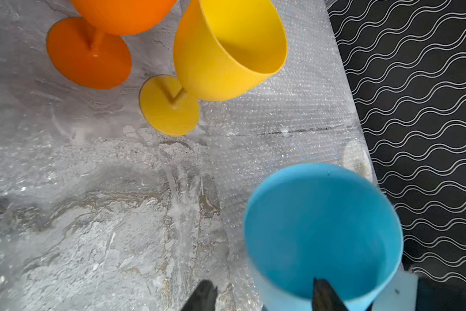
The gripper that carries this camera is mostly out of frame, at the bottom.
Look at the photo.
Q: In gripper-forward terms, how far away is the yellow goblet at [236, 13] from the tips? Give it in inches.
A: 7.3 in
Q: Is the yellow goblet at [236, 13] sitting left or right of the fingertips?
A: left
